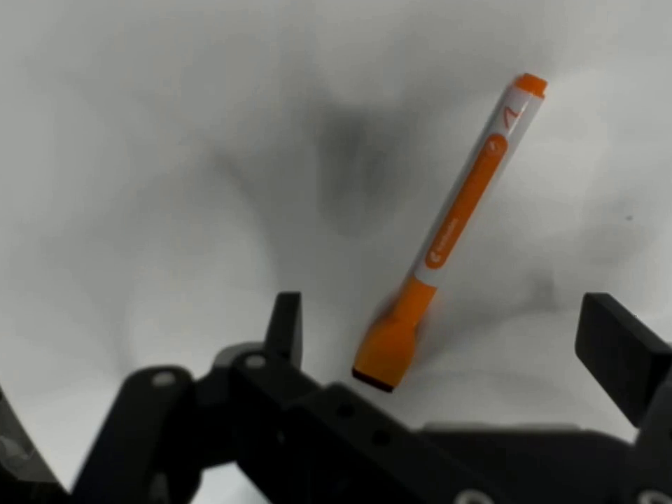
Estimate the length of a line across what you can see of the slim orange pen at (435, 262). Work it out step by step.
Physical size ≈ 11.3 cm
Edges: (369, 383), (538, 77)
Size in pixels = √((538 - 369)² + (383 - 77)²) = 350 px
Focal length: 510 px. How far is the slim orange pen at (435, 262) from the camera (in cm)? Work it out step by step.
Distance = focal length · physical size / size in pixels = 510 · 11.3 / 350 = 16.5 cm
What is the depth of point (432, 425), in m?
0.203
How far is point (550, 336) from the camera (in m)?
0.185
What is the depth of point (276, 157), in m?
0.174
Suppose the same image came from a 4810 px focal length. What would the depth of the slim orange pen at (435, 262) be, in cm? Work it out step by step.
Distance = focal length · physical size / size in pixels = 4810 · 11.3 / 350 = 155.3 cm
